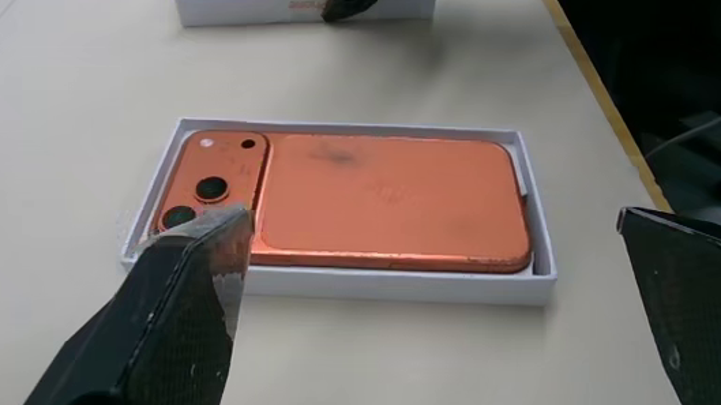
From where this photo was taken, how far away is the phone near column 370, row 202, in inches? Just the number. 9.4
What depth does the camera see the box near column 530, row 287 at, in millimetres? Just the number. 218
